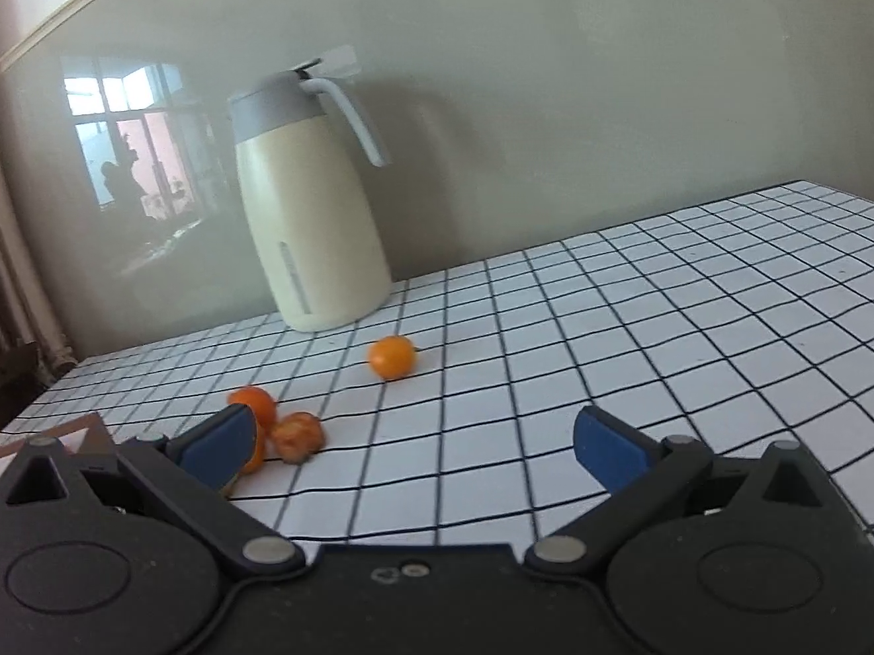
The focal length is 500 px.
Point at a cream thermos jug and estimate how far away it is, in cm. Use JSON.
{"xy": [308, 212], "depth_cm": 47.5}
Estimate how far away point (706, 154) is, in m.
0.55
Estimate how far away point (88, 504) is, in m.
0.06
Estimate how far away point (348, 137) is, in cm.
55.6
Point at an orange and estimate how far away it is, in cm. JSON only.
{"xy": [393, 355], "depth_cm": 36.9}
